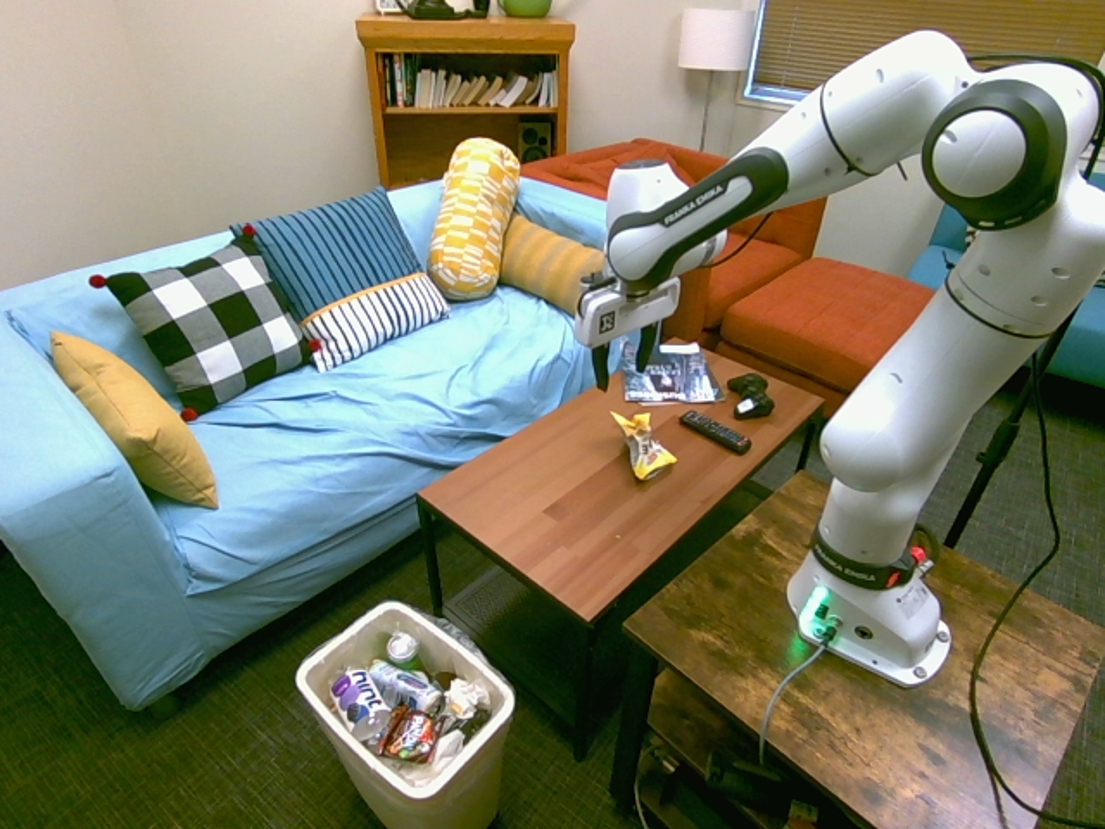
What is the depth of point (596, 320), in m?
0.993
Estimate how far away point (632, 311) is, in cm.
103.9
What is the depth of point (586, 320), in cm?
99.0
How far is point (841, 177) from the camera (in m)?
0.711
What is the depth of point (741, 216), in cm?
75.0
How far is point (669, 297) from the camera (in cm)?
108.3
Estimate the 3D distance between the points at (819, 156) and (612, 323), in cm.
39.1
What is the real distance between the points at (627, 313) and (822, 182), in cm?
36.9
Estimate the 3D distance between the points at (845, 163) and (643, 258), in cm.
24.1
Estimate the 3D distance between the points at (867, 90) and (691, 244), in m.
0.229
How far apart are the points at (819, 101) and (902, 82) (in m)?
0.082
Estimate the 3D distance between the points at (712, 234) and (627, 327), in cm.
28.7
